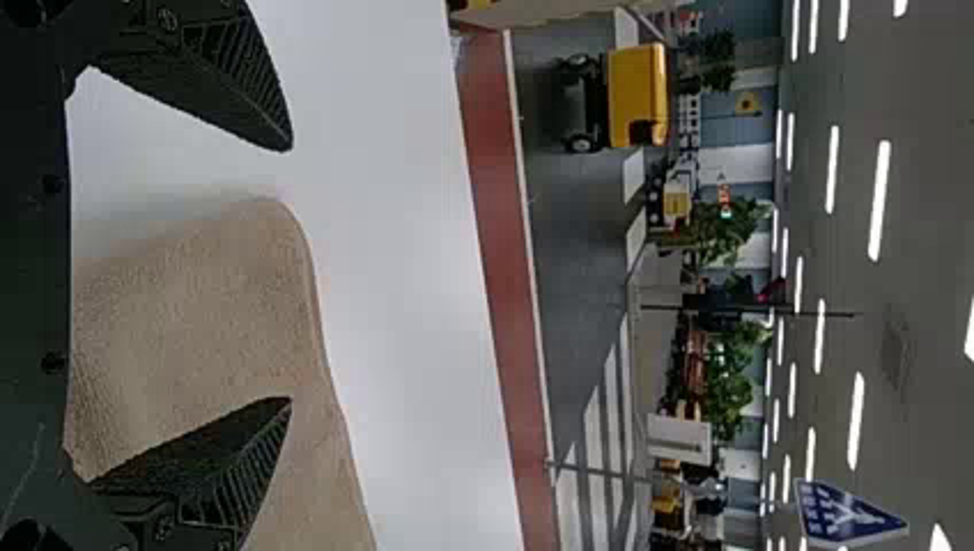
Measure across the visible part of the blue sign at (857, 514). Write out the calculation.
True size ≈ 46.9 cm
Opposite edges: (800, 514), (892, 514)
Size in the image = 892 − 800 = 92 px
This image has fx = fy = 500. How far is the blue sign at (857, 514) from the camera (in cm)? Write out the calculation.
Distance from the camera = focal length × true size ÷ size in the image = 500 × 46.9 ÷ 92 = 254.9 cm
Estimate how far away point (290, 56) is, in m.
0.36
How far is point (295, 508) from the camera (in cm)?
34.6
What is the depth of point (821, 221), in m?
7.92
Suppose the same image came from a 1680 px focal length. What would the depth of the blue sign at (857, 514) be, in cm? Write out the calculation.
Distance from the camera = focal length × true size ÷ size in the image = 1680 × 46.9 ÷ 92 = 856.4 cm
